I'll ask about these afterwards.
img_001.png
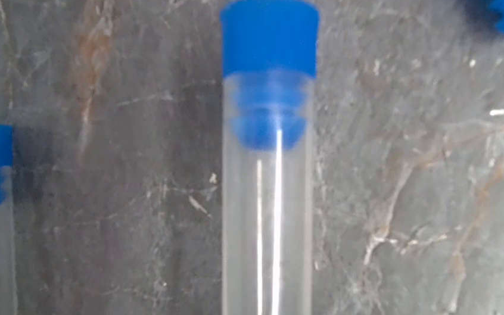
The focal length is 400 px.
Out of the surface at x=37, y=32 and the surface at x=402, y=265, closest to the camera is the surface at x=402, y=265.
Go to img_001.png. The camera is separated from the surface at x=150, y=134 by 10.4 centimeters.
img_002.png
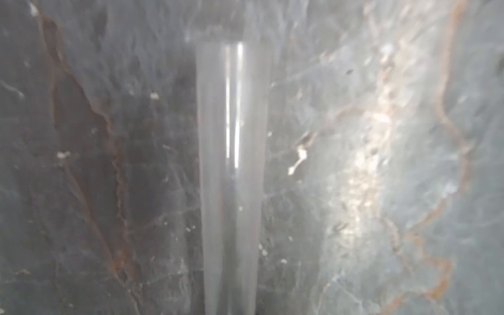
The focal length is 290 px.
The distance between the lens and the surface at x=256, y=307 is 9.3 centimeters.
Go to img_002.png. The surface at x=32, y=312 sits 9.5 centimeters from the camera.
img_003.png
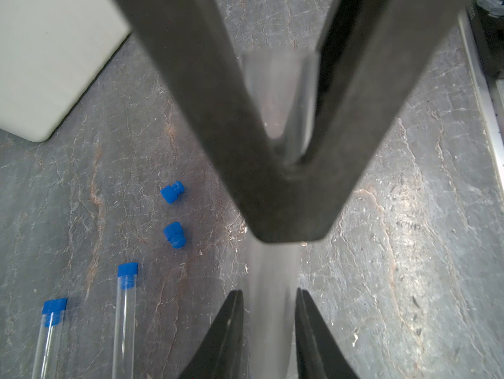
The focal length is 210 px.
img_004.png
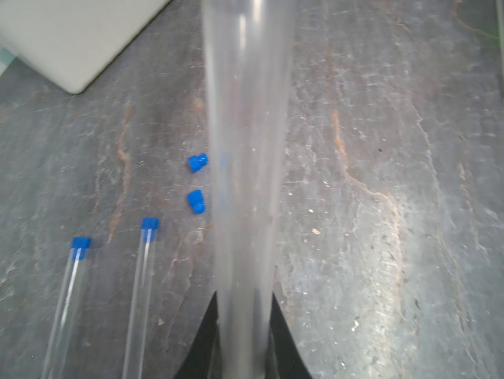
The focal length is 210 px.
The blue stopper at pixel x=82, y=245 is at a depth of 21.4 centimeters.
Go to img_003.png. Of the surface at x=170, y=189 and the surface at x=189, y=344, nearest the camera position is the surface at x=189, y=344.
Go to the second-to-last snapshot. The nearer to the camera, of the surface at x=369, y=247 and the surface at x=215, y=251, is the surface at x=369, y=247.
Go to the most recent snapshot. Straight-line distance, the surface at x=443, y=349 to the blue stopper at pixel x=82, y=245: 33.1 centimeters.
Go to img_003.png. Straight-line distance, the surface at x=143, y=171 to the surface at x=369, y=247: 24.9 centimeters.
